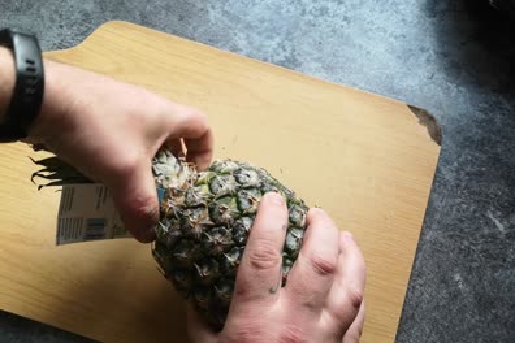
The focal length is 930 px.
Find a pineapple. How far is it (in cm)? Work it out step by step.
Position in the image: (207, 224)
Endpoints: (40, 161), (293, 263)
Apparent size = sqrt((293 - 40)^2 + (263 - 161)^2) = 273 px
Real size ≈ 21.5 cm
Depth = focal length * real size / apparent size = 930 * 21.5 / 273 = 73.2 cm
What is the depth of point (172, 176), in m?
0.748
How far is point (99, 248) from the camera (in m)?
0.853
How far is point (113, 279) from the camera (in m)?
0.843
